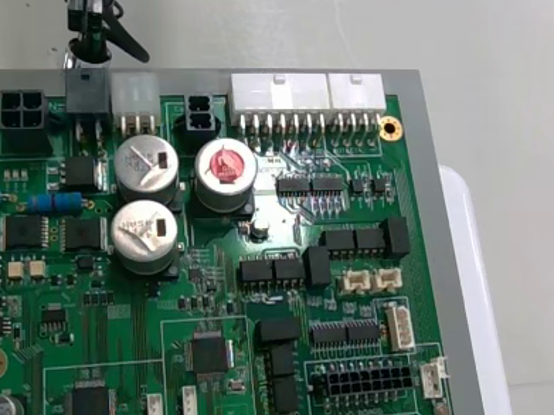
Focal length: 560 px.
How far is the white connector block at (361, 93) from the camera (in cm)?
18.7
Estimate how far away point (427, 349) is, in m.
0.17
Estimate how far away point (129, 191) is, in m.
0.15
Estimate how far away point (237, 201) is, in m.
0.16
